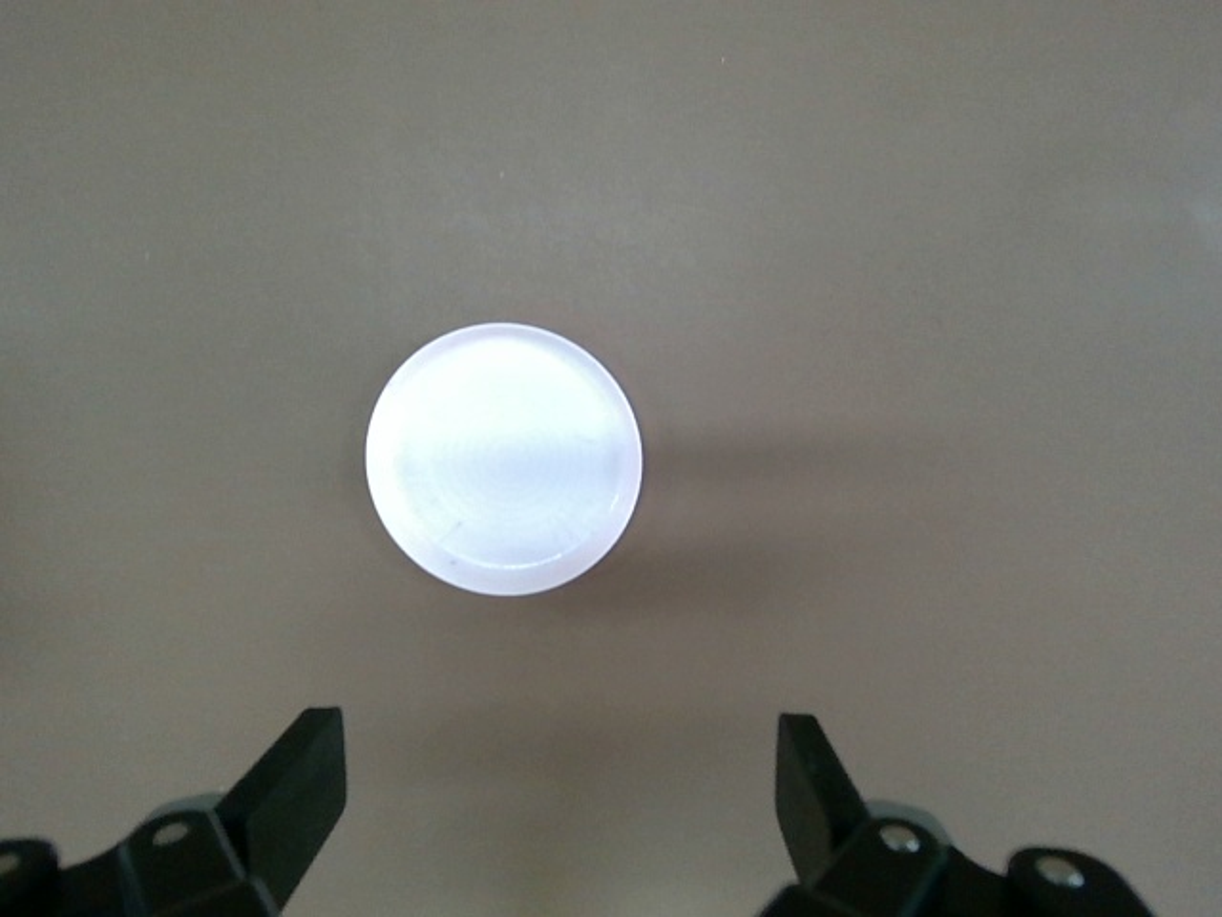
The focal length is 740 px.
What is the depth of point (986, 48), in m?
0.48
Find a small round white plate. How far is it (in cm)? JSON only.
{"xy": [501, 461], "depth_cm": 51.5}
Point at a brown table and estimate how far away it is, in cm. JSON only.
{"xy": [955, 230], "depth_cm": 49.6}
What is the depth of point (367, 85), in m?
0.47
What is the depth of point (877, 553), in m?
0.53
